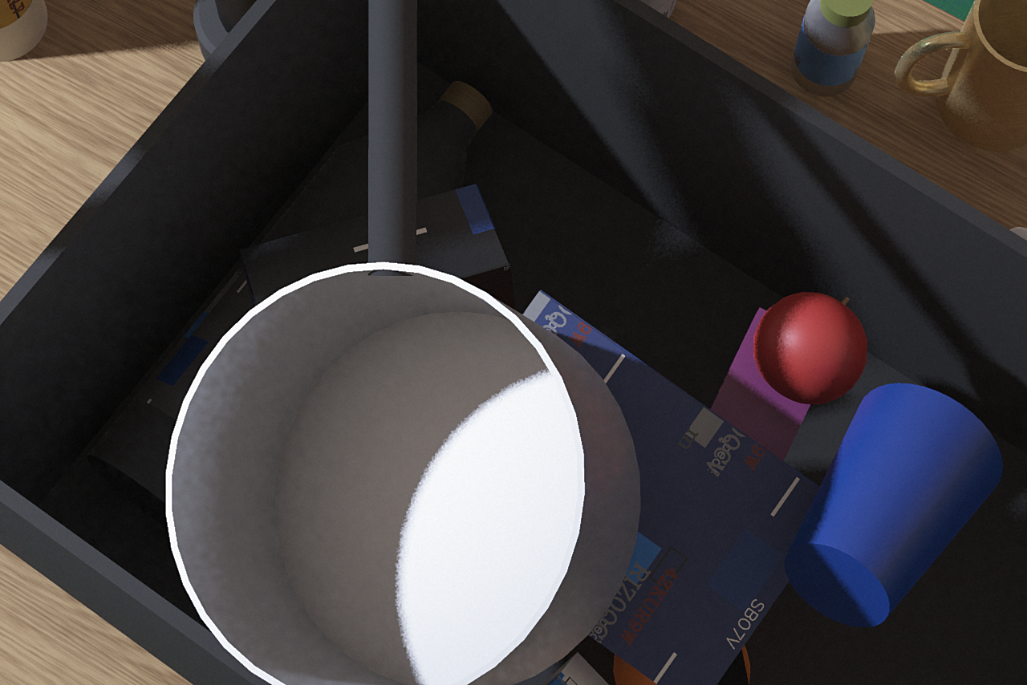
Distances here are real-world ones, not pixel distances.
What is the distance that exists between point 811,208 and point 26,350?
426 mm

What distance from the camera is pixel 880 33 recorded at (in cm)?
132.1

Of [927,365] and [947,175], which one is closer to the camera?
[927,365]

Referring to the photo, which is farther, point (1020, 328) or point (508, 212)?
point (508, 212)

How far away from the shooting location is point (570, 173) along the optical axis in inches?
50.42

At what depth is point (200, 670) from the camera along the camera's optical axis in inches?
41.87

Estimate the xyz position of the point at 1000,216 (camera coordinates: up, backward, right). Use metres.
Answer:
(0.078, -1.279, 0.301)

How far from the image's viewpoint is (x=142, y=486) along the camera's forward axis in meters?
1.119

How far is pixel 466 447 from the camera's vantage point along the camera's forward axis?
1.028m

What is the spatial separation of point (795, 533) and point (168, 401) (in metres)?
0.351

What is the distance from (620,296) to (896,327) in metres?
0.169

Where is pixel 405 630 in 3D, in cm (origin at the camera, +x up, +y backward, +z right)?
(-14.3, -102.5, -5.3)

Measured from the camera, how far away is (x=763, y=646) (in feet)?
3.876

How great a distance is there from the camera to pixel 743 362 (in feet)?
3.672

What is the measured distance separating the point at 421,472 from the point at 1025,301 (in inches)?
12.78

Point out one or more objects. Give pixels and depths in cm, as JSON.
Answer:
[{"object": "cup", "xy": [891, 502], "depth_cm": 96.8}, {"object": "pot", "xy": [399, 460], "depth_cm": 103.8}]

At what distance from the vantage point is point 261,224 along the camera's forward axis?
1257mm
